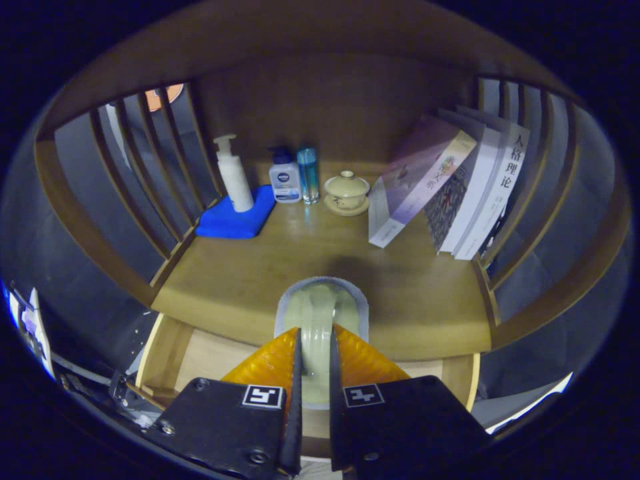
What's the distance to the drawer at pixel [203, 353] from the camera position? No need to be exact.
Approx. 12 in.
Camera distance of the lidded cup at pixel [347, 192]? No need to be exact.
Approx. 14 in.
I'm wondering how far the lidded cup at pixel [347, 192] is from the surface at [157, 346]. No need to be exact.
Approx. 18 in.
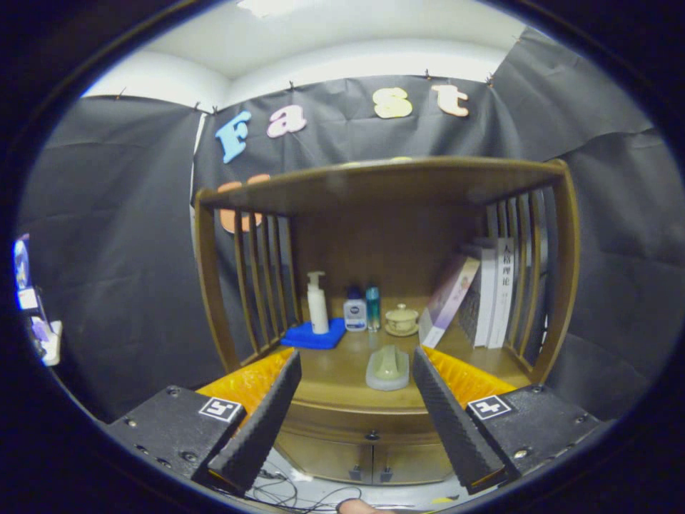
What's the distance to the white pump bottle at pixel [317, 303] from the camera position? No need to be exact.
Approx. 23 in.
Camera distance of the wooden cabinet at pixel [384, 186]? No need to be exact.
Approx. 13 in.
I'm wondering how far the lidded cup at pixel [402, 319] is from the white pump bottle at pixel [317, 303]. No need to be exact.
Approx. 8 in.
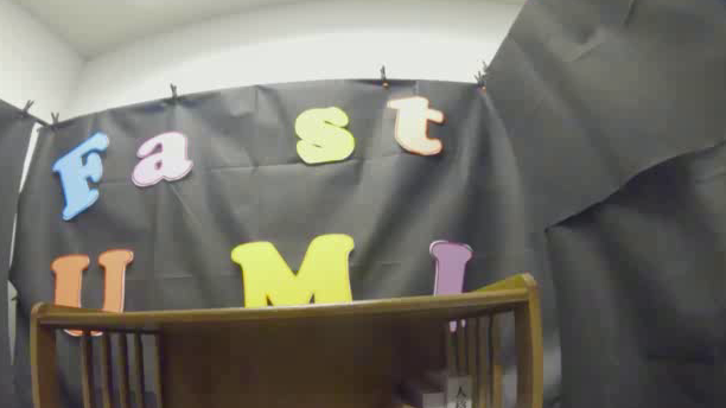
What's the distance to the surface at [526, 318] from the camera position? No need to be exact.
Approx. 13 in.
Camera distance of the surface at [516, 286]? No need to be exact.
Approx. 14 in.
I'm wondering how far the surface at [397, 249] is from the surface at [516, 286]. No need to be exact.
Approx. 30 in.
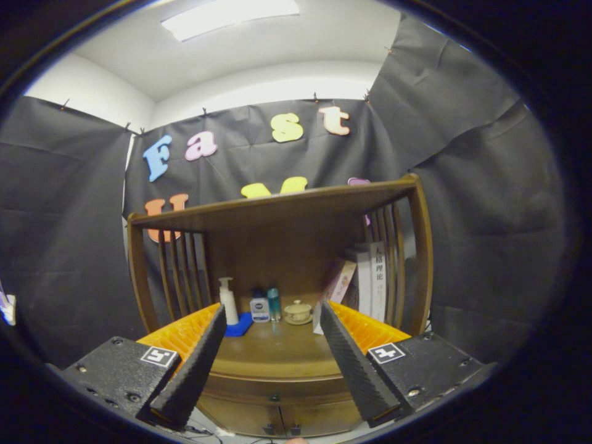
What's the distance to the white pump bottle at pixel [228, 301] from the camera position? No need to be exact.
Approx. 21 in.
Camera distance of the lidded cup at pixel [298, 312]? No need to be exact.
Approx. 21 in.
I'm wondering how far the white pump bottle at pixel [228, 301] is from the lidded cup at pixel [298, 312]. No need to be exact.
Approx. 9 in.
